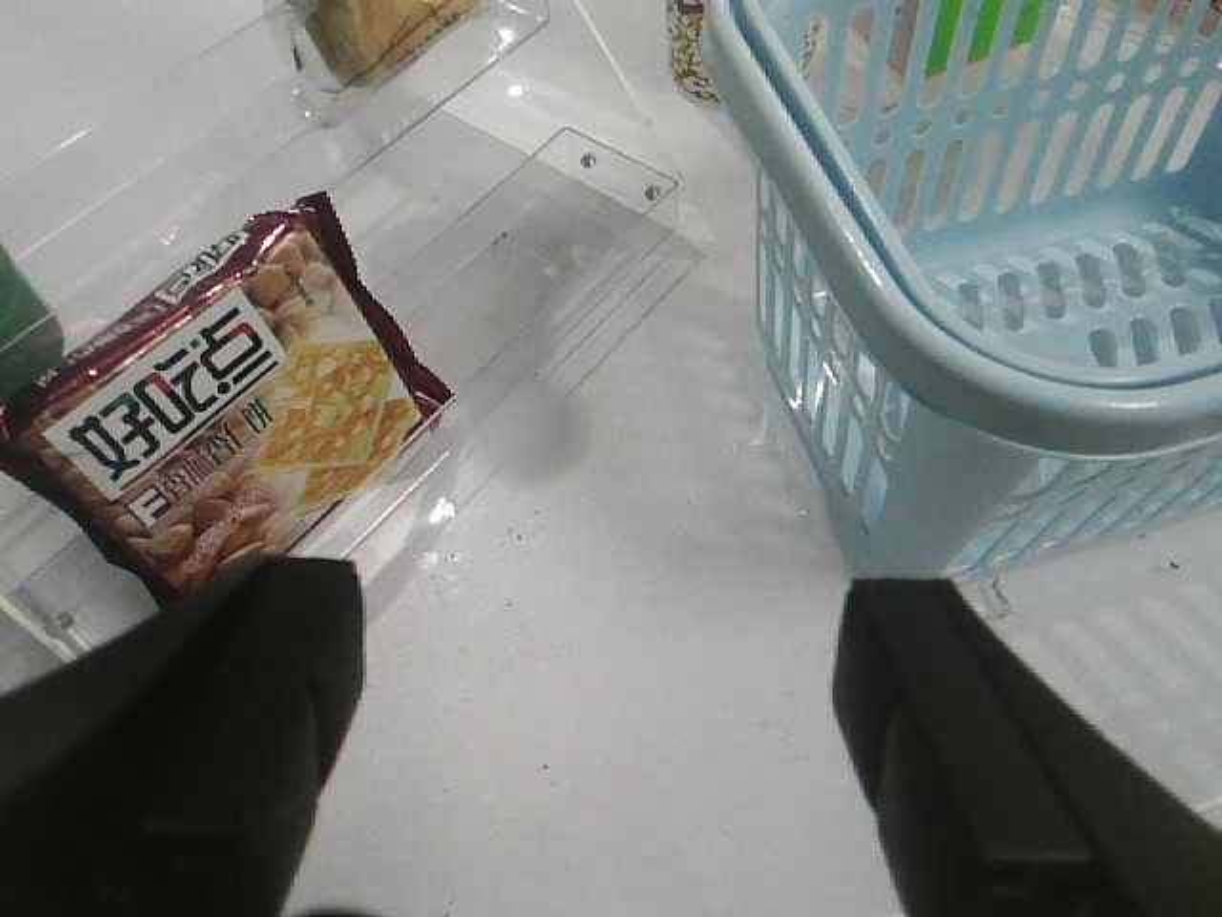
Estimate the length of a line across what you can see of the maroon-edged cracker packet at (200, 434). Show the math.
True size ≈ 13.6 cm
Endpoints: (83, 524), (375, 300)
Size in pixels = √((375 - 83)² + (524 - 300)²) = 368 px
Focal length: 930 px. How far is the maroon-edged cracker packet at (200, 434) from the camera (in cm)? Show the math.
Distance = focal length · true size / size in pixels = 930 · 13.6 / 368 = 34.4 cm
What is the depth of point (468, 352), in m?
0.47
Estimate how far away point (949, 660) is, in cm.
9.3
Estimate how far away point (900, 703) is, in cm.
8.9
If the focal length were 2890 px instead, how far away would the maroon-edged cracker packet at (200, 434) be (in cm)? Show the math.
Distance = focal length · true size / size in pixels = 2890 · 13.6 / 368 = 106.8 cm
